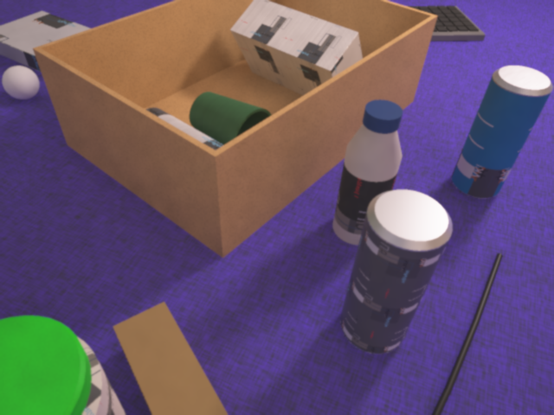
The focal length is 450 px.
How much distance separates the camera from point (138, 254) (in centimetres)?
41.9

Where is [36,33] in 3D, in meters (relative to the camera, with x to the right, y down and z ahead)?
(-0.370, -0.269, 0.689)

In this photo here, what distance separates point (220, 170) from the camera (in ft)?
1.144

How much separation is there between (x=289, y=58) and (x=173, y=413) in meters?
0.427

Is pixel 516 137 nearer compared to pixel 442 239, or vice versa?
pixel 442 239

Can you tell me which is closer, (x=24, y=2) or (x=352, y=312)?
(x=352, y=312)

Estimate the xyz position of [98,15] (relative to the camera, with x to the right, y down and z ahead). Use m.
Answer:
(-0.322, -0.345, 0.806)

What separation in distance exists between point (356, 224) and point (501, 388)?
0.174 m

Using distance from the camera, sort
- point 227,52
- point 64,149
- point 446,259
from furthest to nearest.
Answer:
point 227,52
point 64,149
point 446,259

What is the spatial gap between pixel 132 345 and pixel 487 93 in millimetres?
384

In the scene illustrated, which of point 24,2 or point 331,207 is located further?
point 24,2

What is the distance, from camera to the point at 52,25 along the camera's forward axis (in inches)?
27.99

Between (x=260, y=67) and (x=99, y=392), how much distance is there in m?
0.511

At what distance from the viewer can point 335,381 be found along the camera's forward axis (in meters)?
0.338

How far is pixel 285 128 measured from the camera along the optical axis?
0.395 meters

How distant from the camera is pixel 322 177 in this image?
50.8cm

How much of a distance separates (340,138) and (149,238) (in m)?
0.231

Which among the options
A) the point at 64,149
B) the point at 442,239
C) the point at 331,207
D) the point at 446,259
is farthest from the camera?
the point at 64,149

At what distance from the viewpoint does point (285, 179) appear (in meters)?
0.441

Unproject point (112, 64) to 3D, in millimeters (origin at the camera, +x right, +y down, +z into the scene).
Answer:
(-192, -167, 522)

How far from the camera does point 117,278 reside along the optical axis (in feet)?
1.306

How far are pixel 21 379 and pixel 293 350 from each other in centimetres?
20.1

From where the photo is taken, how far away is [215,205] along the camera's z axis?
37.5 cm
